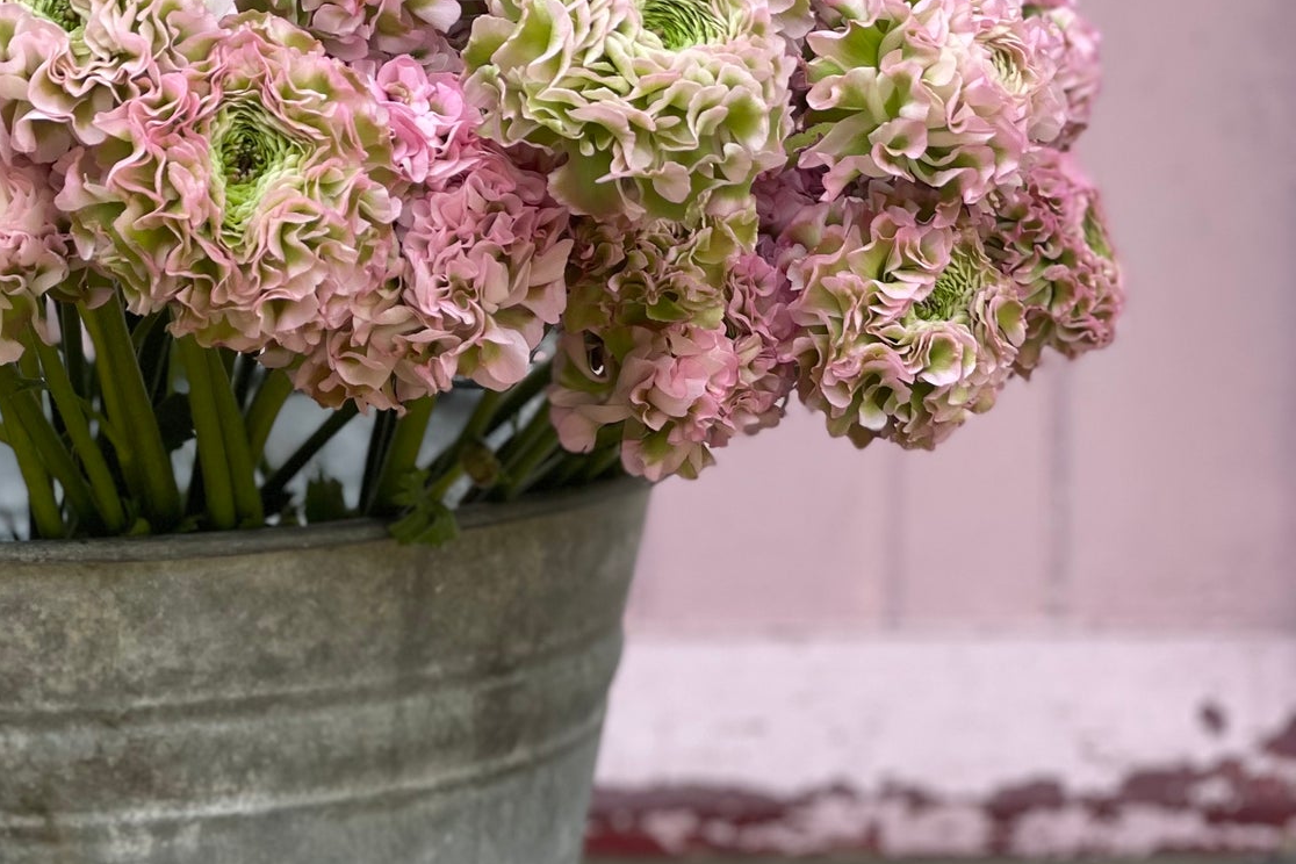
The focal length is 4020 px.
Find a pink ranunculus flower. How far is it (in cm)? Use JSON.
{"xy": [240, 192], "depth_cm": 88.7}
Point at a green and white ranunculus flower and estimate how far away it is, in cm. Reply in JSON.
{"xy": [633, 65], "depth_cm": 87.7}
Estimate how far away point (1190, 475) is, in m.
1.356
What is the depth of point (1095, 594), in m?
1.361
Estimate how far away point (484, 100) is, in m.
0.904
